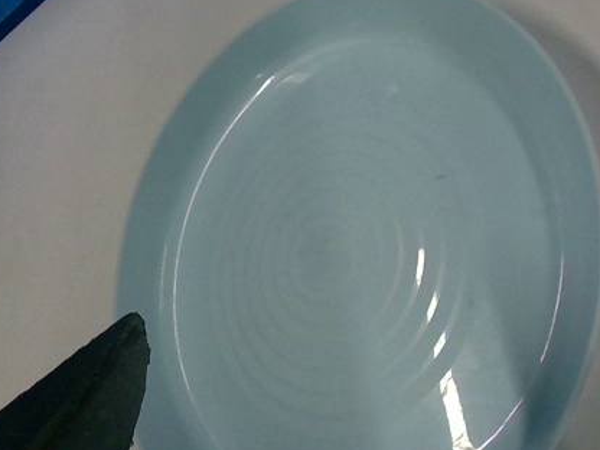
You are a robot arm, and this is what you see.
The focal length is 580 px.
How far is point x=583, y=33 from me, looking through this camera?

Roughly 6.1 in from the viewpoint.

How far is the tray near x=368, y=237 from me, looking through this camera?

Roughly 7.3 in from the viewpoint.

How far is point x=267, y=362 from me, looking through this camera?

Roughly 7.9 in from the viewpoint.

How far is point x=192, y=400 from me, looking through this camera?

Roughly 8.6 in from the viewpoint.

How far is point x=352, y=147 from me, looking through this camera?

Roughly 7.8 in from the viewpoint.

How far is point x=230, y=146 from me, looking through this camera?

Roughly 9.3 in from the viewpoint.

